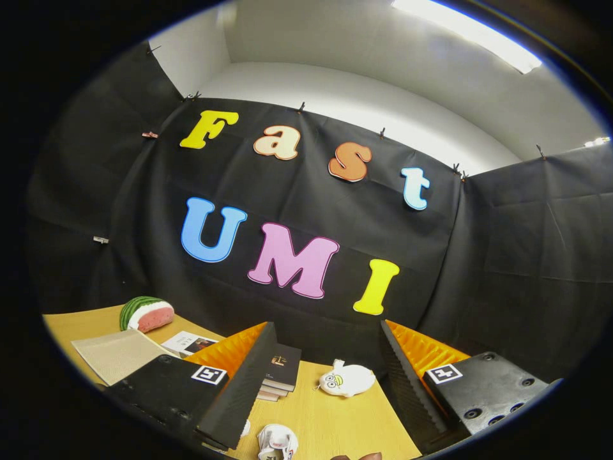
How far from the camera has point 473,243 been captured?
0.861 metres

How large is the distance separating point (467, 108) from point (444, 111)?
33.7 cm

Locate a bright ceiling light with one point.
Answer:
(469, 35)

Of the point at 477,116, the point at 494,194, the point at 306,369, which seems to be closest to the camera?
the point at 306,369

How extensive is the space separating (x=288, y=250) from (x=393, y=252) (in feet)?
1.594

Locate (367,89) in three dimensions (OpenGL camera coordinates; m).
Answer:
(0.478, 1.424, -1.382)

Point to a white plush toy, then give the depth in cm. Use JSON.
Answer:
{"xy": [347, 379], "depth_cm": 49.5}

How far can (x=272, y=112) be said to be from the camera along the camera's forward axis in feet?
3.383

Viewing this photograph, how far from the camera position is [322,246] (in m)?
0.914

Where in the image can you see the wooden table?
(325, 416)

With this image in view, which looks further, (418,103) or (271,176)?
(418,103)

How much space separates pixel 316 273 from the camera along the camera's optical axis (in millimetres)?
897

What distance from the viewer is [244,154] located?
980 millimetres

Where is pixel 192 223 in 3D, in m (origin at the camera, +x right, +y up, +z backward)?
(-0.557, 0.042, -0.915)

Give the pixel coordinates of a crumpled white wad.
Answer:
(276,441)

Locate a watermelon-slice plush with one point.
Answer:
(145, 314)

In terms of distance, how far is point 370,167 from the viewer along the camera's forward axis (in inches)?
39.08

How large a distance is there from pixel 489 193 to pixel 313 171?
3.207 feet

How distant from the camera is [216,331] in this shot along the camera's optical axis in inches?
32.78

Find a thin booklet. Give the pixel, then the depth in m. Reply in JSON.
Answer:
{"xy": [191, 343], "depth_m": 0.541}

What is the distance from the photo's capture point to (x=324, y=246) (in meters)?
0.915

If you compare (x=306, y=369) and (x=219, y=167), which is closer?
(x=306, y=369)

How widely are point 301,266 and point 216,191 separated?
0.579 metres
